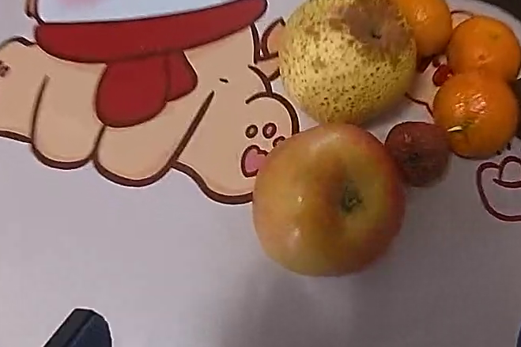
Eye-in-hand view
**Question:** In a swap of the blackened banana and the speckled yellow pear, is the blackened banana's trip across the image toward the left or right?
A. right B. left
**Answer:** B. left

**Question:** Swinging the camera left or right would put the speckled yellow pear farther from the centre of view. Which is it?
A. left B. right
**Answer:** A. left

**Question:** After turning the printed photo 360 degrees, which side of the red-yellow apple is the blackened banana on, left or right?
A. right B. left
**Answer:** A. right

